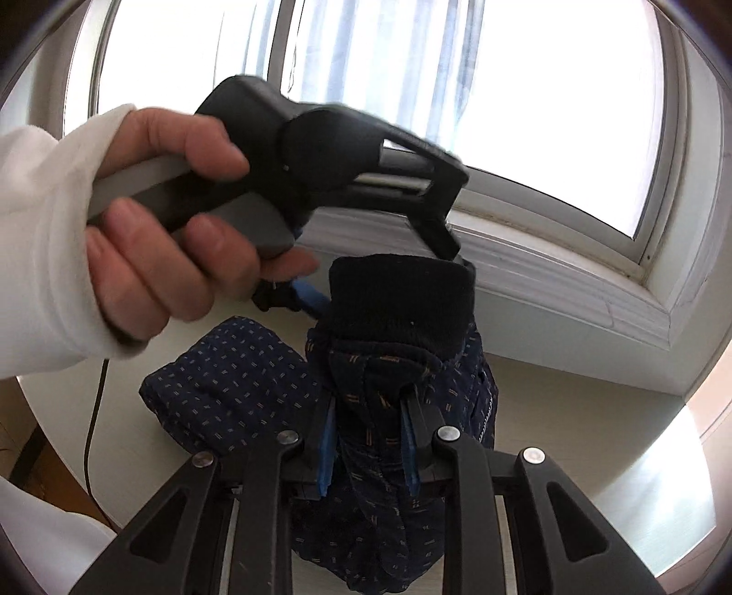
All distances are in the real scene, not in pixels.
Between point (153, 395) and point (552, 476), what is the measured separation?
31.9 centimetres

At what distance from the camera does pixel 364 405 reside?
0.095 m

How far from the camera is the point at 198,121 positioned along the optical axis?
0.077m

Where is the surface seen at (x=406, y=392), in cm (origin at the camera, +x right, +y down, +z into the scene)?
(1.5, 2.9, 9.6)

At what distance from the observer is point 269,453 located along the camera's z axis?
67mm

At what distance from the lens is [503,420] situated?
12.93 inches

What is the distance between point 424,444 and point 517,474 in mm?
29

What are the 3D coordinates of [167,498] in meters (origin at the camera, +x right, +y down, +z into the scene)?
(-0.049, 0.047, 0.046)

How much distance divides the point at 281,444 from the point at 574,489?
82 millimetres

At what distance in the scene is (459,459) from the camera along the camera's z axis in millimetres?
63

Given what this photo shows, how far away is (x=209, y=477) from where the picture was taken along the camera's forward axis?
0.055 meters

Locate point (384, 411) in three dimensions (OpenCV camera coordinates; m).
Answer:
(0.008, 0.036, 0.096)

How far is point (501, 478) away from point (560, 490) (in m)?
0.018

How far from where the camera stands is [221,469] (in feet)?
0.207

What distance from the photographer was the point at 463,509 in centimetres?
4.7

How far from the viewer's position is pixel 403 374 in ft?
0.308
